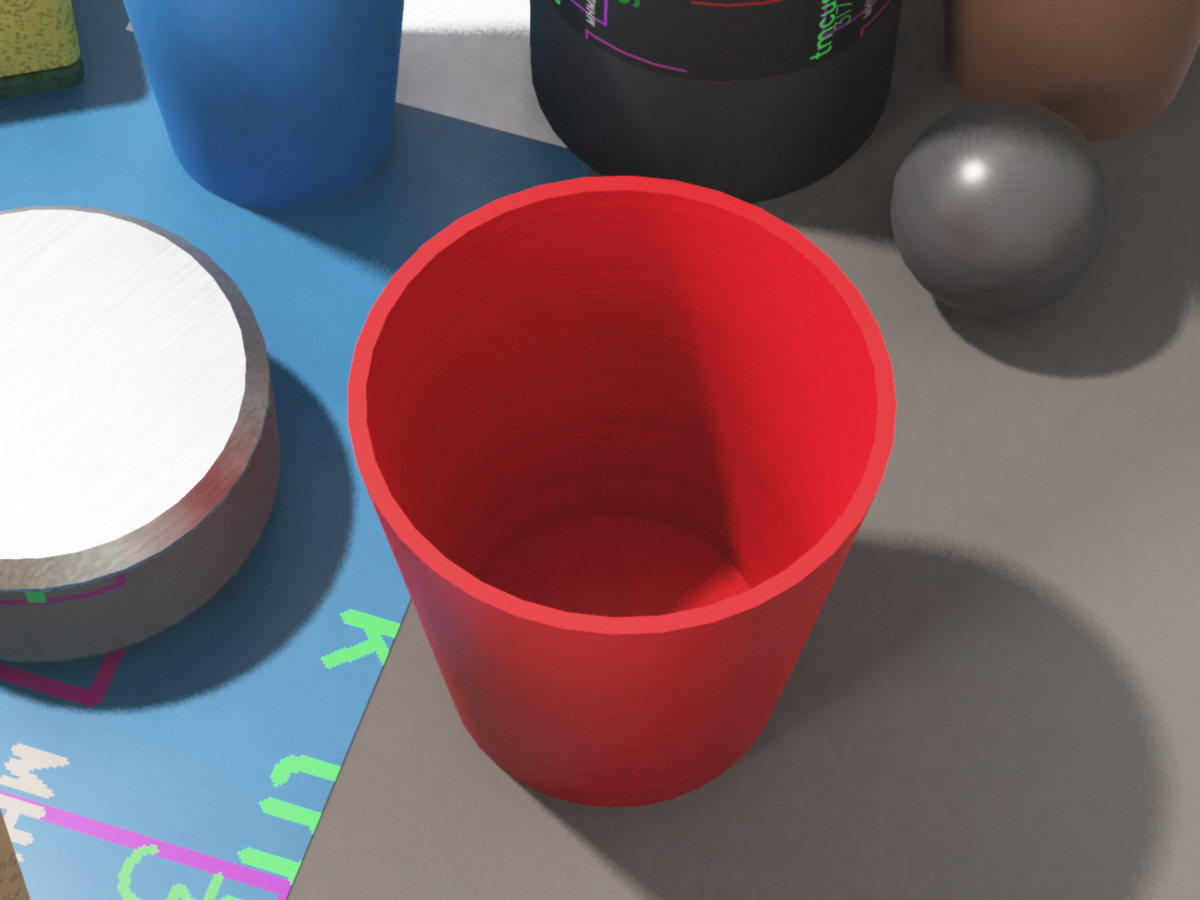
From the camera's point of view, is the point at (893, 800) or the point at (425, 57) farther away? The point at (425, 57)
I want to know how far the point at (205, 456) is from the camera. Around 57.9 cm
How much distance separates the camera from the cup located at (619, 471)? Around 60.1 cm
Estimate the true distance between the point at (751, 586) and the cup located at (619, 471). Around 3.3 cm
I want to know how far the point at (95, 587) is from the camera. Around 57.2 cm
depth from camera for the point at (638, 813) Around 58.1 cm
Estimate the camera's range to the point at (751, 586). Around 60.1 cm
Give the depth of the point at (795, 778) relative to the camera. Around 58.5 cm
